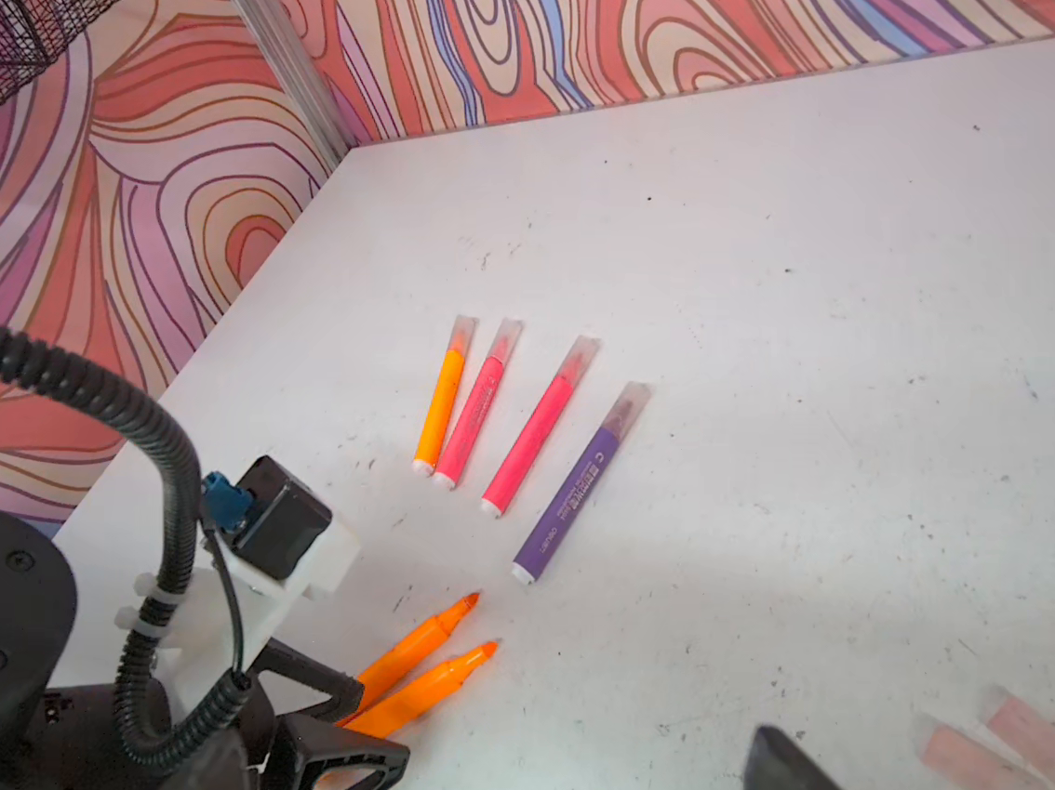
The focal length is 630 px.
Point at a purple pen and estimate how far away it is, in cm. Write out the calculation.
Location: (554, 522)
Edges: (519, 579), (643, 384)
Size in pixels = sqrt((643 - 519)**2 + (579 - 384)**2) = 231 px
Actual size ~ 14.2 cm
Depth = focal length * actual size / size in pixels = 630 * 14.2 / 231 = 38.7 cm
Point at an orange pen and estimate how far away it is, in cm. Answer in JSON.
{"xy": [443, 678], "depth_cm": 33.1}
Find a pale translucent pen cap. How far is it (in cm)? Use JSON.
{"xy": [512, 325], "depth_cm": 48.2}
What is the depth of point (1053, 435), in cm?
29.6
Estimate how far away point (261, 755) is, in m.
0.23
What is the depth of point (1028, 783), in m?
0.23
